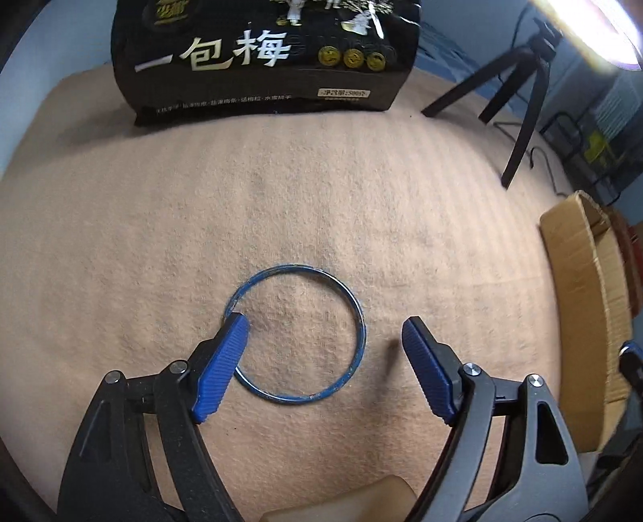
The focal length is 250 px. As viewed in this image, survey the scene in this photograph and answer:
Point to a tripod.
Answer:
(534, 96)

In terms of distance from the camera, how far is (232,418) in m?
0.09

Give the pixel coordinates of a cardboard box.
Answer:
(582,321)

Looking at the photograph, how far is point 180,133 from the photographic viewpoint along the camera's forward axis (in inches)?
6.00

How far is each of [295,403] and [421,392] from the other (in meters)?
0.07

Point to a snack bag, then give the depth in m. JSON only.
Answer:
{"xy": [265, 56], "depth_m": 0.129}

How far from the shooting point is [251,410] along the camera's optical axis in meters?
0.10

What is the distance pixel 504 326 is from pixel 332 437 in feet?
0.46

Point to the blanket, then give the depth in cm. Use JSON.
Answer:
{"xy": [160, 224], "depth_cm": 12.3}

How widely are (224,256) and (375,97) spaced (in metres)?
0.18

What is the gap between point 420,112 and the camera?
0.737 ft

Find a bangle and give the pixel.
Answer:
[295,333]

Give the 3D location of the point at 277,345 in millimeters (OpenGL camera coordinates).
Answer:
(-21, -44, -111)

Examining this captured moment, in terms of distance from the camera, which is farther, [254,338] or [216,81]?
[216,81]

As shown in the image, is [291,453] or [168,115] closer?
[291,453]

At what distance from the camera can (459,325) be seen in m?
0.13

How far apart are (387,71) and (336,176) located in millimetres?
109

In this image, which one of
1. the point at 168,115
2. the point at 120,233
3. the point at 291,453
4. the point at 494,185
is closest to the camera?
the point at 291,453

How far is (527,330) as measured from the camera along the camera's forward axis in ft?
0.46

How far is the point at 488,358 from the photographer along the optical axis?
12.6 centimetres

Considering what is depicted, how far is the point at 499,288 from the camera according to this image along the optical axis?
0.491 ft

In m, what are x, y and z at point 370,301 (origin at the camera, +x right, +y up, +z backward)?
(0.026, -0.026, -0.129)
